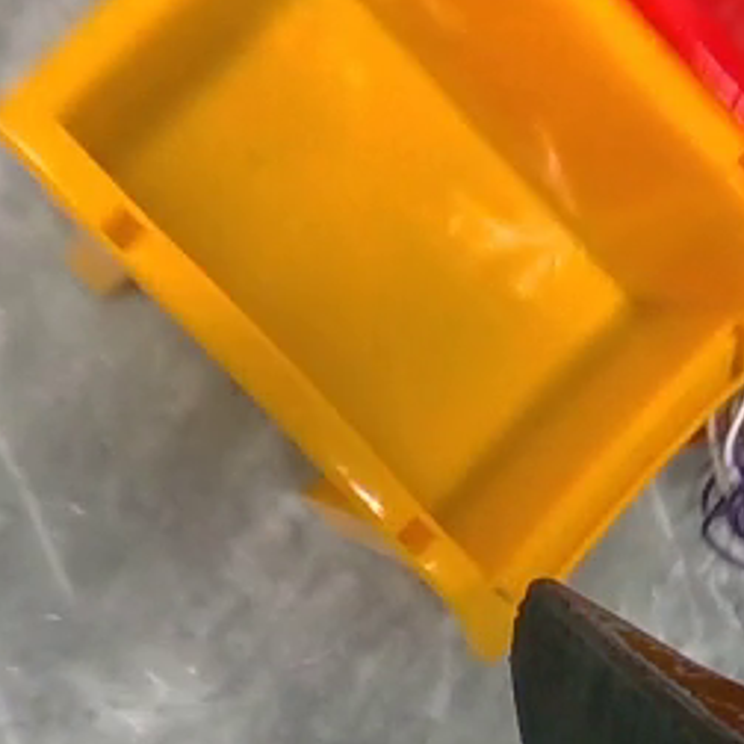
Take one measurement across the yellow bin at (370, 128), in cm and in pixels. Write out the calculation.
Physical span ≈ 11.9 cm
Edges: (236, 377), (637, 15)
Span in pixels = sqrt((637 - 236)^2 + (377 - 15)^2) = 540 px
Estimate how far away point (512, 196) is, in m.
0.33
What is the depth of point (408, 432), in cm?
32.4
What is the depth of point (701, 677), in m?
0.11
